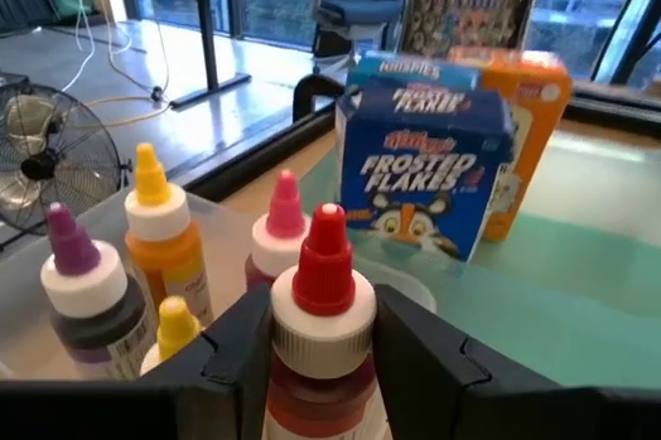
I'm wondering whether the blue carton near <424, 134> is less wide than 6 inches. Yes or no?
=> yes
Camera-to-squeeze bottle near <281, 226> range? Reply in plain English.
=> 6.2 inches from the camera.
